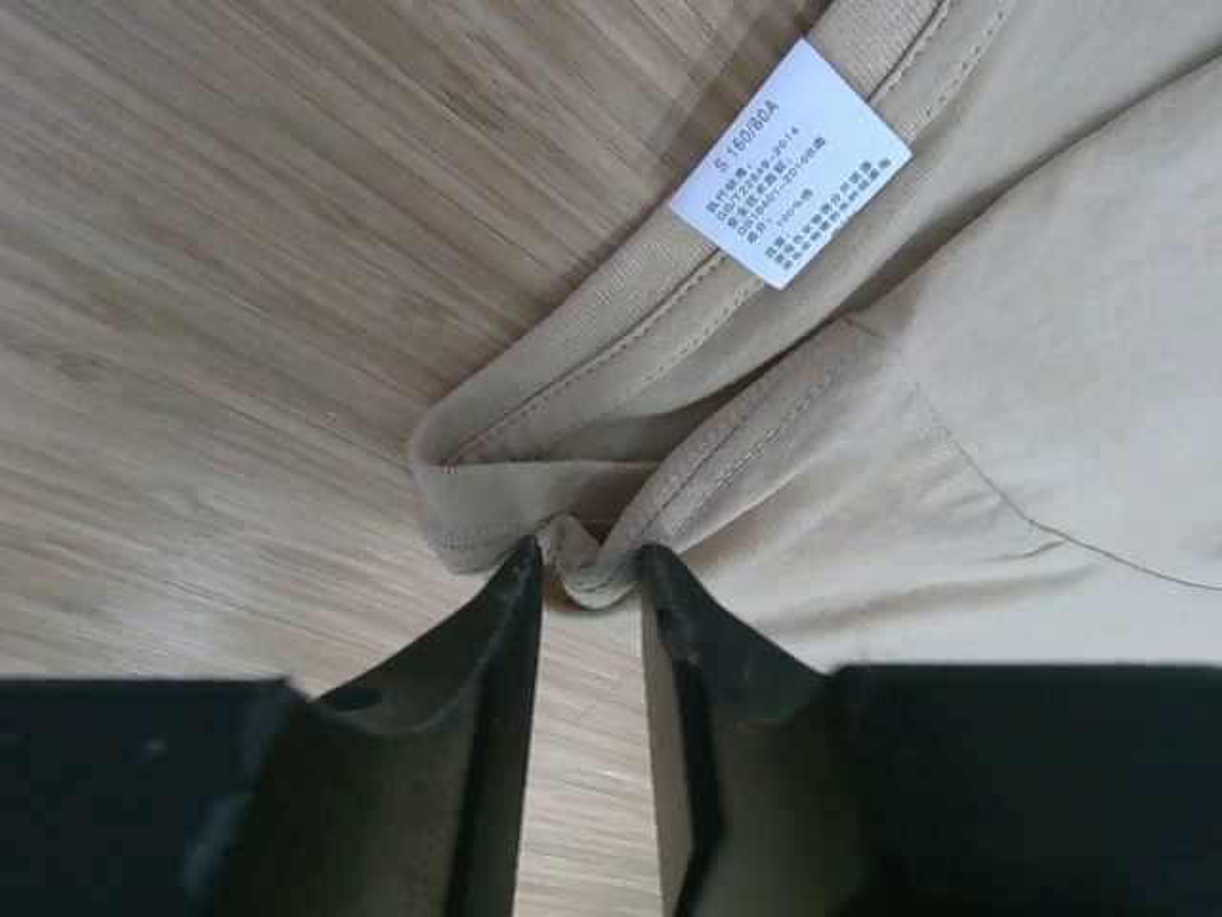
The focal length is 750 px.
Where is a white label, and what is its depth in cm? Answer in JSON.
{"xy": [808, 151], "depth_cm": 12.3}
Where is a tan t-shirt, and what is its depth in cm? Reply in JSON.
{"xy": [936, 449], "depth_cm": 16.9}
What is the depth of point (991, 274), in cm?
14.7
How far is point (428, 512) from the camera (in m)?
0.15
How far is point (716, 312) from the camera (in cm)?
13.8
